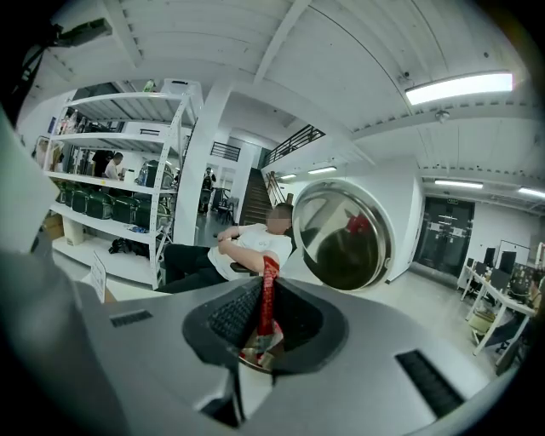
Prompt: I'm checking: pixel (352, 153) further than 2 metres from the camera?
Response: Yep.

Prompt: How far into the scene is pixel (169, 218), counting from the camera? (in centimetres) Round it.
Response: The camera is 120 centimetres from pixel (169, 218).

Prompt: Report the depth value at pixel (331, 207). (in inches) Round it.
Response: About 5 inches from the camera.

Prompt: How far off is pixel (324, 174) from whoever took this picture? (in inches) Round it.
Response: It's about 172 inches away.

